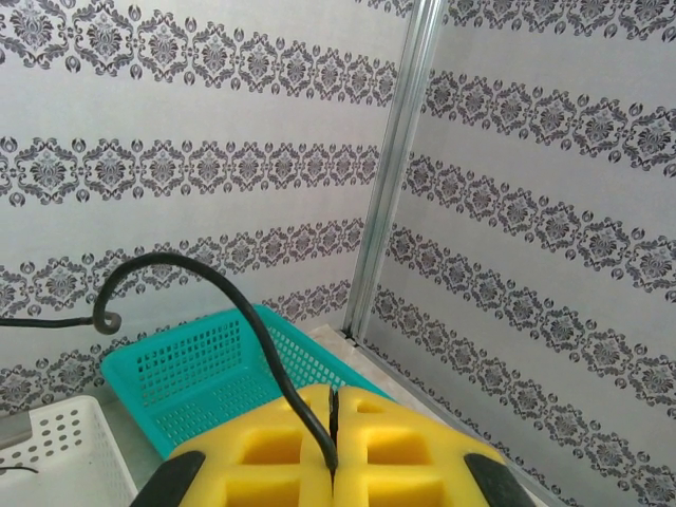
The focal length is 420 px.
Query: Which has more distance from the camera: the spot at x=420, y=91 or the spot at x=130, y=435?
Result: spot at x=420, y=91
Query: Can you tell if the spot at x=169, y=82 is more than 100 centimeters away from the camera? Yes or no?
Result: no
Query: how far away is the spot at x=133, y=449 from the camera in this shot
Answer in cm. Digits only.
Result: 52.0
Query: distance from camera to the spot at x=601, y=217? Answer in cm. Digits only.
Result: 52.5
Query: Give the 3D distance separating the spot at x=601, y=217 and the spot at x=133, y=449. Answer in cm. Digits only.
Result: 66.3
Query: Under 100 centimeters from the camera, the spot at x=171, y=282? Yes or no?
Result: yes
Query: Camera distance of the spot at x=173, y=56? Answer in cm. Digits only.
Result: 45.8
